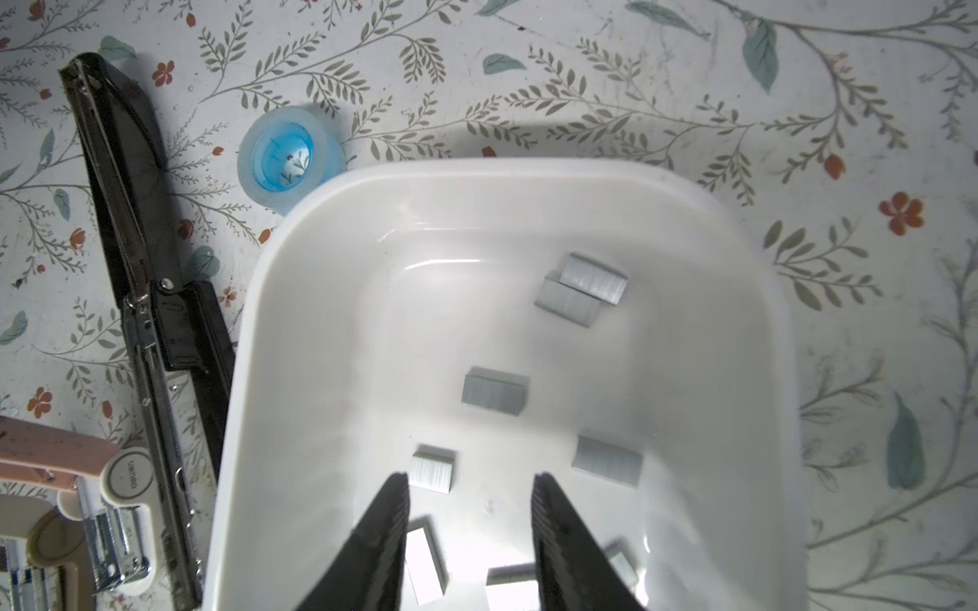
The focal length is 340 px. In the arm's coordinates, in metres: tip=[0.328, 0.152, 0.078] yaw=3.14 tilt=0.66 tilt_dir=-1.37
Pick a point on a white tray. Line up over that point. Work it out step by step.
White tray: at (296, 264)
Spot straight below the gripper: (489, 439)
Error right in the picture ≈ -0.065 m
Error up in the picture ≈ 0.067 m
Picture right, in the arm's axes = (cos(yaw), sin(yaw)) = (cos(3.14), sin(3.14)) = (-1.000, 0.002)
Picture up, in the arm's axes = (-sin(yaw), cos(yaw)) = (-0.002, -1.000)
Move = error right × picture right + error up × picture up = -0.065 × (-1.000, 0.002) + 0.067 × (-0.002, -1.000) = (0.065, -0.067) m
New position = tip + move = (0.328, 0.152) + (0.065, -0.067) = (0.393, 0.085) m
Distance to move = √(0.065² + (-0.067)²) = 0.093 m
Lined up to begin with (within 0.02 m)? 0.093 ≥ 0.02, so no
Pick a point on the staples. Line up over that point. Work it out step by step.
Staples: at (494, 390)
Spot straight below the gripper: (489, 439)
Error right in the picture ≈ 0.003 m
Error up in the picture ≈ 0.021 m
Picture right, in the arm's axes = (cos(yaw), sin(yaw)) = (cos(3.14), sin(3.14)) = (-1.000, 0.002)
Picture up, in the arm's axes = (-sin(yaw), cos(yaw)) = (-0.002, -1.000)
Move = error right × picture right + error up × picture up = 0.003 × (-1.000, 0.002) + 0.021 × (-0.002, -1.000) = (-0.003, -0.021) m
New position = tip + move = (0.328, 0.152) + (-0.003, -0.021) = (0.325, 0.131) m
Distance to move = √((-0.003)² + (-0.021)²) = 0.021 m
Lined up to begin with (within 0.02 m)? 0.021 ≥ 0.02, so no
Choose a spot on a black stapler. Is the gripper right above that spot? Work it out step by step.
Black stapler: at (138, 222)
Spot straight below the gripper: (489, 439)
Error right in the picture ≈ -0.177 m
Error up in the picture ≈ 0.101 m
Picture right, in the arm's axes = (cos(yaw), sin(yaw)) = (cos(3.14), sin(3.14)) = (-1.000, 0.002)
Picture up, in the arm's axes = (-sin(yaw), cos(yaw)) = (-0.002, -1.000)
Move = error right × picture right + error up × picture up = -0.177 × (-1.000, 0.002) + 0.101 × (-0.002, -1.000) = (0.177, -0.101) m
New position = tip + move = (0.328, 0.152) + (0.177, -0.101) = (0.505, 0.051) m
Distance to move = √(0.177² + (-0.101)²) = 0.204 m
Lined up (within 0.02 m)? 0.204 ≥ 0.02, so no
